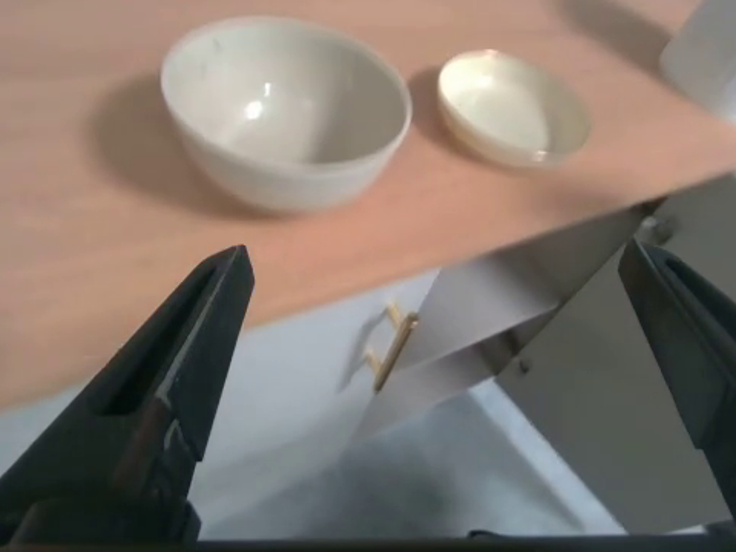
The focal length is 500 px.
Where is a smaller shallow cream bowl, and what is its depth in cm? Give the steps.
Pixel: (514, 114)
Opposite edges: (439, 76), (579, 146)
Apparent size = √((579 − 439)² + (146 − 76)²) = 157 px
Physical size ≈ 13.9 cm
Distance = focal length × physical size ÷ apparent size = 500 × 13.9 ÷ 157 = 44.3 cm
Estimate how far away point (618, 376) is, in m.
0.809
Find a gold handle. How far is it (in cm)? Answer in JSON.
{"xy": [405, 322], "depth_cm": 45.7}
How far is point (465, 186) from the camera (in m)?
0.403
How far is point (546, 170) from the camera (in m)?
0.447
